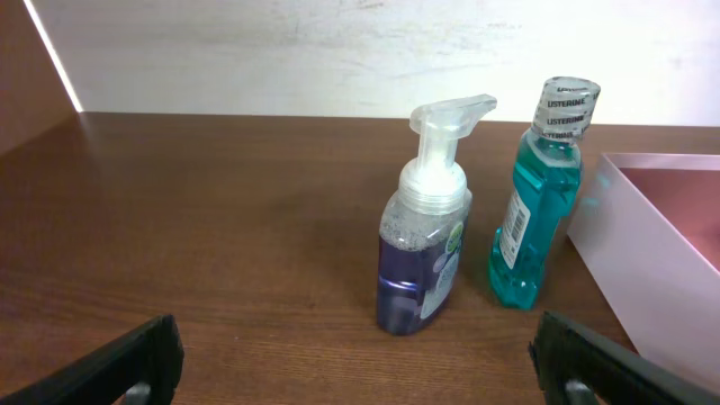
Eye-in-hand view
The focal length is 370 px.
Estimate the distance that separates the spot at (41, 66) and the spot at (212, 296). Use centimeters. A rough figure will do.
approximately 58 centimeters
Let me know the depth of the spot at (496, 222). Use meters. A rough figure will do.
approximately 0.38 meters
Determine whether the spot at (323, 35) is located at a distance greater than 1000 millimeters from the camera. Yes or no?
no
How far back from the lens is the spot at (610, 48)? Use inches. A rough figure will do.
approximately 21 inches
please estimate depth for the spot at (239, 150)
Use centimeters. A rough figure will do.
approximately 52 centimeters
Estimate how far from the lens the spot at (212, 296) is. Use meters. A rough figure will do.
approximately 0.31 meters
